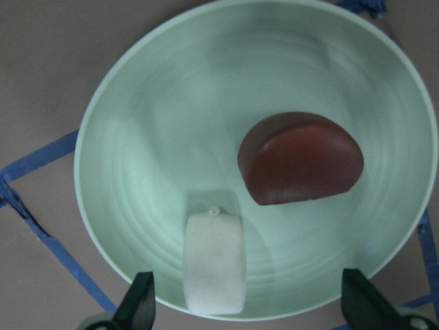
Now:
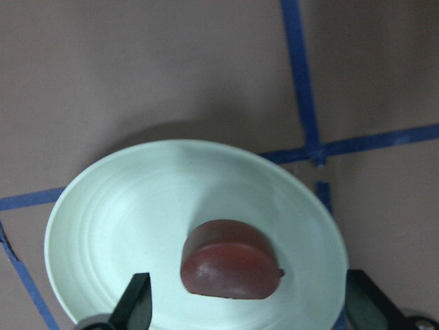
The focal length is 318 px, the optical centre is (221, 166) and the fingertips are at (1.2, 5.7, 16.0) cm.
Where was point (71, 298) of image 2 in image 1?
[123, 258]
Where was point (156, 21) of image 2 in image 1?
out of view
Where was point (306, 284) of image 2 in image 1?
[388, 171]
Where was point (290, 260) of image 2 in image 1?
[365, 145]
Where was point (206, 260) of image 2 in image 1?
[271, 159]
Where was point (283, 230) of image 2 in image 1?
[349, 111]
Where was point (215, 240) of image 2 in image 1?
[275, 132]
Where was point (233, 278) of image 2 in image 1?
[309, 173]
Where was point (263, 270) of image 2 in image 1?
[340, 152]
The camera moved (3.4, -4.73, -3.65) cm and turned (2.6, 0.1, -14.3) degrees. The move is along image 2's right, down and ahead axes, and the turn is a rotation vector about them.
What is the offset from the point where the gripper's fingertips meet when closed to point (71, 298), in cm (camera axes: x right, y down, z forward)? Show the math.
Same point in image 1: (123, 258)
Lens distortion: small
Without the rotation = (123, 258) rotated by (-2.6, -0.1, 14.3) degrees = (99, 246)
Parallax in y = 246 − 298 = -52 px
Pixels from centre = 246 − 166 = 80 px
Depth = (focal length × move down − pixels from centre × move ahead) ÷ parallax = (318 × (-4.73) − 80 × (-3.65)) ÷ (-52) = (-1504.14 − (-292)) ÷ (-52) = -1212.14 ÷ (-52) = 23.3 cm
Right of the camera = (x − centre x) × depth ÷ focal length = (71 − 221) × 23.3 ÷ 318 = -11.0 cm
Down from the camera = (y − centre y) × depth ÷ focal length = (298 − 166) × 23.3 ÷ 318 = 9.7 cm
Offset = (right, down, depth) − fingertips = (-11.0, 9.7, 23.3) − (1.2, 5.7, 16.0) = (-12.2, 4.0, 7.3) cm
Between the fingers? no
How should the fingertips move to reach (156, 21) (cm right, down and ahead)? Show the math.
Same point in image 1: out of view, so can't triangulate
Depth by eye ≈ 18.0 cm
Right of the camera = (x − centre x) × depth ÷ focal length = (156 − 221) × 18.0 ÷ 318 = -3.7 cm
Down from the camera = (y − centre y) × depth ÷ focal length = (21 − 166) × 18.0 ÷ 318 = -8.2 cm
Offset = (right, down, depth) − fingertips = (-3.7, -8.2, 18.0) − (1.2, 5.7, 16.0) = (-4.9, -13.9, 2.0) cm
Between the fingers? no
